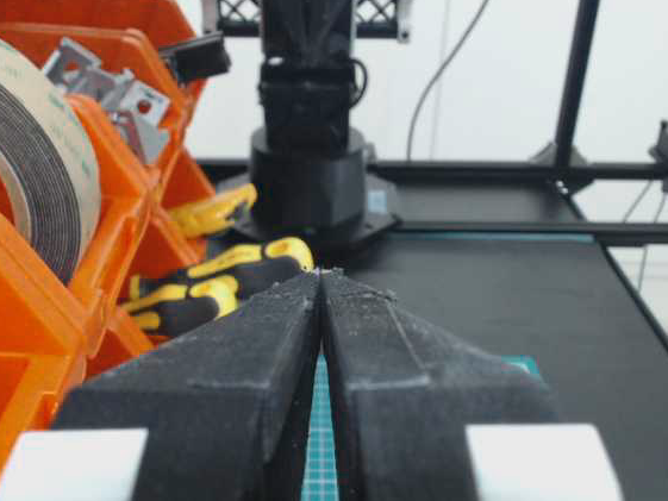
Input: Does point (36, 166) appear closer to the camera than point (353, 246) in this picture?
Output: Yes.
Input: distance camera point (77, 98)
Use centimetres. Reply in plain English.
Output: Point (77, 98) has a depth from the camera of 31.2 centimetres.
Input: How far into the scene is point (611, 274), counting from the camera, in centimetres? Reply in plain English.
Output: From the viewpoint of this photo, point (611, 274) is 81.5 centimetres away.
Input: Compute the depth of point (247, 98) in camera coordinates. Use centimetres. Reply in plain English.
Output: The z-distance from the camera to point (247, 98) is 202.8 centimetres.
Input: How far off is point (334, 162) from whoever took this picture, in centimetres? Reply in plain English.
Output: Point (334, 162) is at a depth of 81.7 centimetres.
Input: How far away from the viewer does point (224, 87) sit, in centimetres? Reply in plain English.
Output: The camera depth at point (224, 87) is 200.6 centimetres.
Input: Please estimate how far point (611, 274) lies from point (334, 162). Use centimetres. Reply in plain English.
Output: Straight-line distance, point (611, 274) to point (334, 162): 32.2 centimetres.
